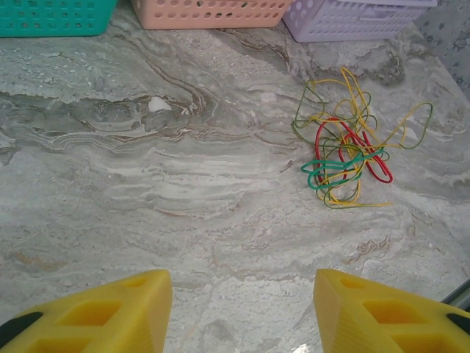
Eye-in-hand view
To put the teal basket located at (23, 18) where the pink basket located at (156, 14) is, should it go right or left in the photo?
right

Looking at this image, if the gripper moves 60 centimeters forward, will the fingertips travel beyond the pink basket located at (156, 14)? Answer yes or no.
yes

